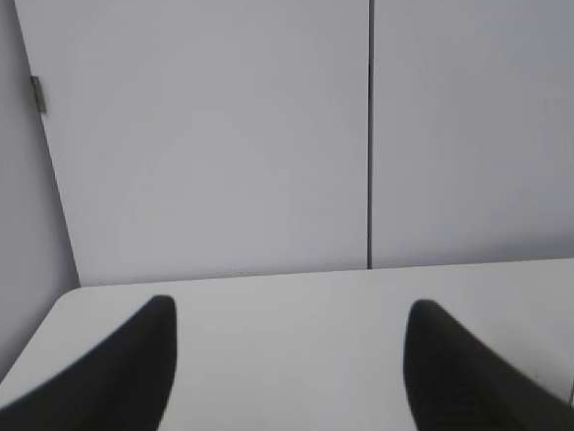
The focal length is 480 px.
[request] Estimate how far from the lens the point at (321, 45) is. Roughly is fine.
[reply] Its depth is about 0.56 m.
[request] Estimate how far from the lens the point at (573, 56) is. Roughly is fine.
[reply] Its depth is about 0.58 m.
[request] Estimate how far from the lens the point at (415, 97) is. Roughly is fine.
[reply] Its depth is about 0.59 m.
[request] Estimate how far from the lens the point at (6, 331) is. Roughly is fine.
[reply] Its depth is about 0.56 m.
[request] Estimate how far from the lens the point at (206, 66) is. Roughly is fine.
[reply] Its depth is about 0.57 m.
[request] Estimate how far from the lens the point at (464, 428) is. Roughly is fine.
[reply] Its depth is about 0.09 m.
